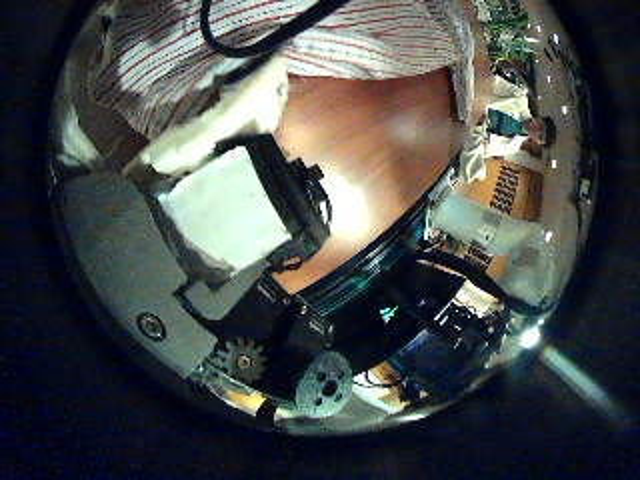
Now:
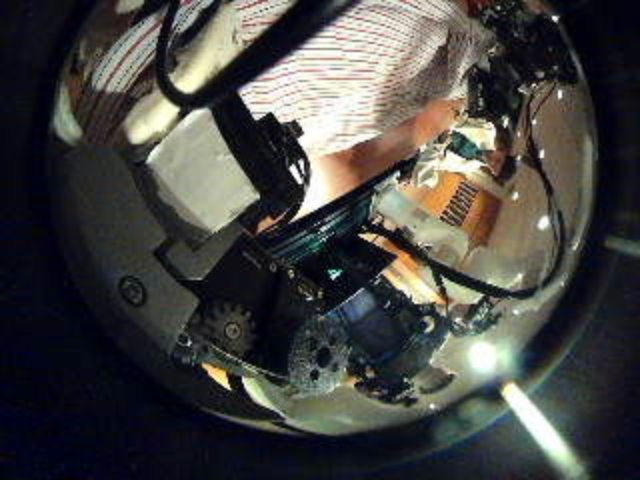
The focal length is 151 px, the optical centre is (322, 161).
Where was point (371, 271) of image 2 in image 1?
[435, 305]
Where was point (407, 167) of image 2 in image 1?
[451, 162]
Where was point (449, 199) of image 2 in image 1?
[493, 188]
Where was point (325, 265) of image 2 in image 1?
[373, 306]
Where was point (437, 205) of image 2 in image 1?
[483, 197]
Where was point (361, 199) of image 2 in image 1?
[413, 217]
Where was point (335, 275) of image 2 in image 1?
[388, 314]
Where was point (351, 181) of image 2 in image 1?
[404, 197]
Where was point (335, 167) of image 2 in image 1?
[372, 177]
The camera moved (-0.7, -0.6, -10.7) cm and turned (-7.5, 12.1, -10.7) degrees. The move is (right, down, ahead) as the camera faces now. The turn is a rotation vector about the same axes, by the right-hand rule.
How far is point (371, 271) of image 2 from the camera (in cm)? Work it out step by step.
In image 1: (435, 305)
Lens distortion: too large to triangulate
Depth by eye ≈ 38.6 cm
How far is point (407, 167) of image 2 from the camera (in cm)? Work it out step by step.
In image 1: (451, 162)
Lens distortion: too large to triangulate
Depth by eye ≈ 86.8 cm
